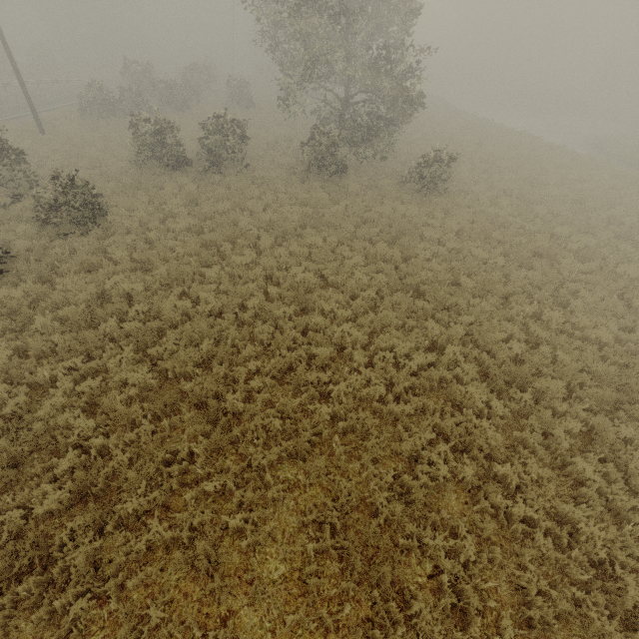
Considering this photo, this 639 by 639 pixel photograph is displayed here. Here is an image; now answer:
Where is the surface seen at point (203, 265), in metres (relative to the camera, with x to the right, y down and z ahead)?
(-4.01, -1.88, 11.02)

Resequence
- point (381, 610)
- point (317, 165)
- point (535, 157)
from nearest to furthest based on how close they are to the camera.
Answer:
point (381, 610) → point (317, 165) → point (535, 157)

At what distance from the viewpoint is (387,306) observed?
10039 millimetres

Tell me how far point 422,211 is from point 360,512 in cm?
1371

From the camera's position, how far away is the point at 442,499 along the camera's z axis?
6.06 m

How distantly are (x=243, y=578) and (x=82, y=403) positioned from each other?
4.79 metres

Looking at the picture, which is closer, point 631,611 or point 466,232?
point 631,611

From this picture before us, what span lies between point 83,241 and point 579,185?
25.9 metres

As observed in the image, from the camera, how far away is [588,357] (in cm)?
826

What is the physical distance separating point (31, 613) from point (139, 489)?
191cm

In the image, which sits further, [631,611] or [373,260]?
[373,260]

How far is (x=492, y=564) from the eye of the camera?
17.4ft

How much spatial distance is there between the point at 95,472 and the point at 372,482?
493 cm

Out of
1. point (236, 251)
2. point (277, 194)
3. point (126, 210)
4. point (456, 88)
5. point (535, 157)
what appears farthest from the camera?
point (456, 88)

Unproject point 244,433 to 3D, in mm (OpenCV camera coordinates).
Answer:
(-1590, 2411, 6738)

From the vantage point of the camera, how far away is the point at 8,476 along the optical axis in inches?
232

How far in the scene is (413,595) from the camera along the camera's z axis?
16.3 ft

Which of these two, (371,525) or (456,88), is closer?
(371,525)

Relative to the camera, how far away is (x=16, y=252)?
10.8 meters

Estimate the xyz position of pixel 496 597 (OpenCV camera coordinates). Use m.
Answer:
(2.79, 4.38, 5.03)

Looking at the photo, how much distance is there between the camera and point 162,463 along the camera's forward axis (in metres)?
6.14

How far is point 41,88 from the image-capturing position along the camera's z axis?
3269 cm

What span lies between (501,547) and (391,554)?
2.00 m
